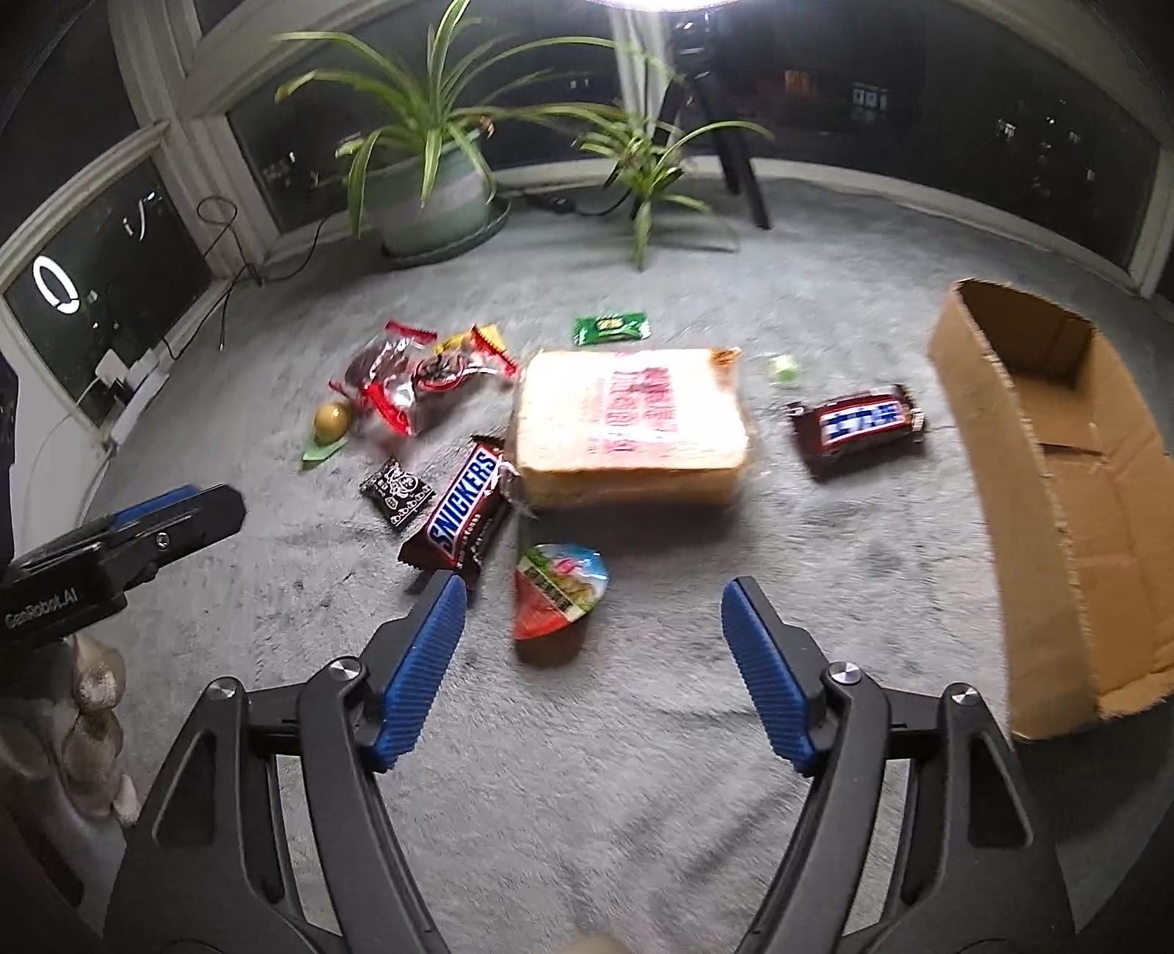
**Question:** Work out how far the bagged bread loaf near x=609, y=425 is from the camera's viewpoint. Report lengths in cm.
**Answer:** Close to 19.6 cm.

**Question:** Can I get the width of the bagged bread loaf near x=609, y=425, in cm?
**Answer:** The bagged bread loaf near x=609, y=425: about 10.3 cm.

**Question:** Checking: how far is the potted spider plant near x=401, y=173 from my camera right now, in cm?
**Answer:** Roughly 32.0 cm from the viewpoint.

**Question:** Can you tell how far the smaller plant near x=650, y=170 is from the camera, in cm?
**Answer:** 31.4 cm from the camera.

